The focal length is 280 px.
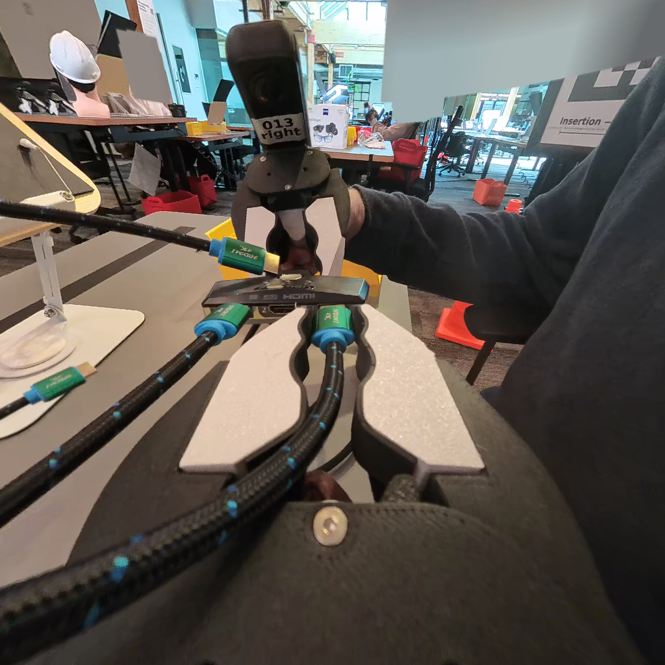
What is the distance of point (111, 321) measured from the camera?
425mm

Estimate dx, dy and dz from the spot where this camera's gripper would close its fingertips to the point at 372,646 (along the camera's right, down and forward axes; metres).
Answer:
(0.005, 0.052, -0.105)

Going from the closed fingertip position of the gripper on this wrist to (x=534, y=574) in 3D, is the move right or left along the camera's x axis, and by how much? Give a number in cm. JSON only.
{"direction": "right", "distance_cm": 3.1}

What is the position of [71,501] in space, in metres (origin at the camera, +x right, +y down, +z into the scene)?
(-0.221, 0.143, 0.236)

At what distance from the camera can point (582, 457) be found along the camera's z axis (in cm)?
18.3

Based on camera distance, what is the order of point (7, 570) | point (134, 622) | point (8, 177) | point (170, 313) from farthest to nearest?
point (170, 313)
point (8, 177)
point (7, 570)
point (134, 622)

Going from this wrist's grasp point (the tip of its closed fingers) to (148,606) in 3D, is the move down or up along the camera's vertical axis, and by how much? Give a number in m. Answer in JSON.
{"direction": "down", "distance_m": 0.050}

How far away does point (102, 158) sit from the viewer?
2390 millimetres

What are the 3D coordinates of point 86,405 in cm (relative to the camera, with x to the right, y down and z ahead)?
(-27.4, 8.1, 31.1)

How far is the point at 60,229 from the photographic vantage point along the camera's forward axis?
2.524 m

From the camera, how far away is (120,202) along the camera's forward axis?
296.3 cm

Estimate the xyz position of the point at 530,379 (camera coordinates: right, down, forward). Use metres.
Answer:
(0.175, 0.041, 0.247)

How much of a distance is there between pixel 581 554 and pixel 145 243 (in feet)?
2.738

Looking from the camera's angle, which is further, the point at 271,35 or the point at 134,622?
the point at 271,35

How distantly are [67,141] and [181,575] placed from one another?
2.886 meters

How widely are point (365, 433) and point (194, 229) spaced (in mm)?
858

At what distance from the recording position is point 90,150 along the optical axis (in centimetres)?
236.9

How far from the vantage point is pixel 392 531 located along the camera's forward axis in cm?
4.8

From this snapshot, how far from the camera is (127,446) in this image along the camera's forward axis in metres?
0.276

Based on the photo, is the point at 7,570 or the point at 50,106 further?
the point at 50,106

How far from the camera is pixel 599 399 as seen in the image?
0.182 metres

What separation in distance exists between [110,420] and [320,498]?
6.75 inches

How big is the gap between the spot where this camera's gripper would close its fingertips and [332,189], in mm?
138

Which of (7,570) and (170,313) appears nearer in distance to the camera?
(7,570)

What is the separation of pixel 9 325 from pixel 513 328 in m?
0.708

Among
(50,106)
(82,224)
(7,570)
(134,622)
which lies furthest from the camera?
(50,106)
